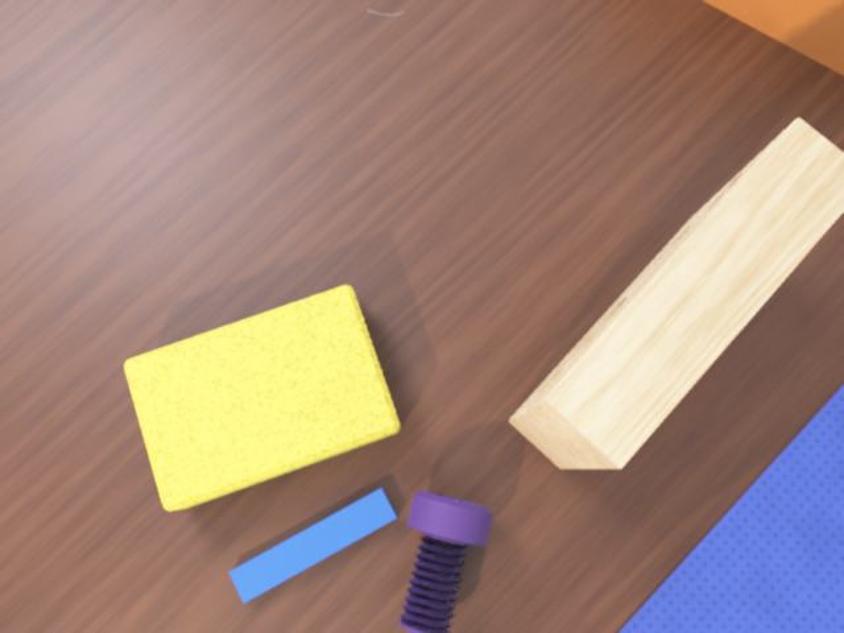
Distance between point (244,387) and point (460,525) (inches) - 4 inches
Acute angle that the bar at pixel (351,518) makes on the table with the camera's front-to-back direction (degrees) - 62 degrees
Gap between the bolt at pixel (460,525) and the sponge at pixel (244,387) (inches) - 1 inch
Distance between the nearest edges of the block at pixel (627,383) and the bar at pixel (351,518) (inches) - 2 inches
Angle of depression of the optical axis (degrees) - 79 degrees
